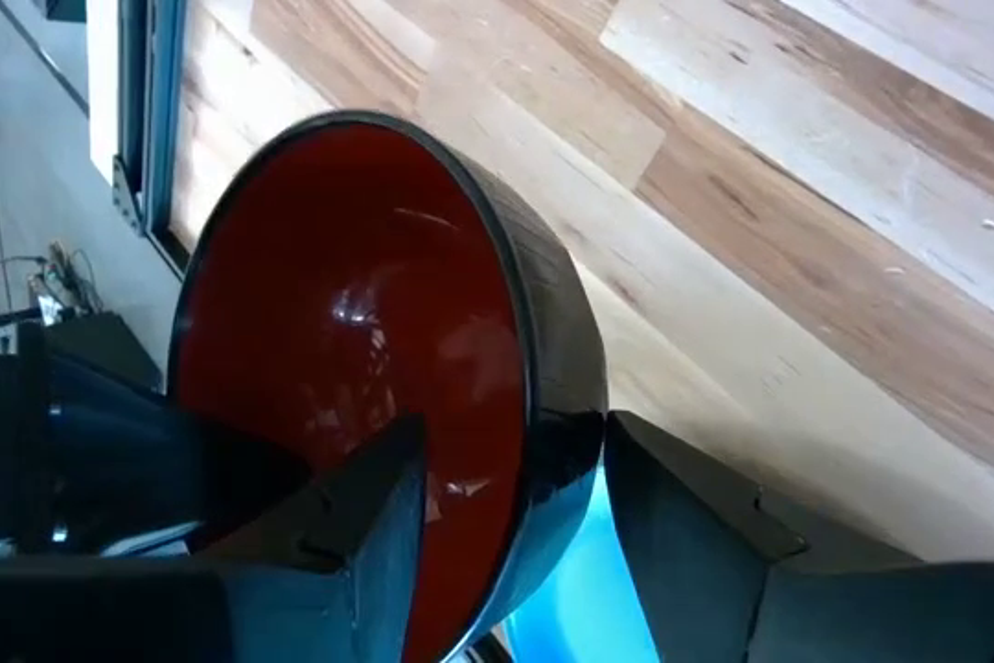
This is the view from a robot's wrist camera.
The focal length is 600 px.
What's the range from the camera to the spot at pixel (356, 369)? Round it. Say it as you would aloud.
Seventeen centimetres.
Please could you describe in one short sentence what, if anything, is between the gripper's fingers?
The side wall of a black and red bowl is between the gripper's fingers.
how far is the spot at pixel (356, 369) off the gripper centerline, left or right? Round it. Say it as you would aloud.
Left: four centimetres.
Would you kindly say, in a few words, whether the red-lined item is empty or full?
It looks empty
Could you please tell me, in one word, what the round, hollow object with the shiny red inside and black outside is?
Bowl
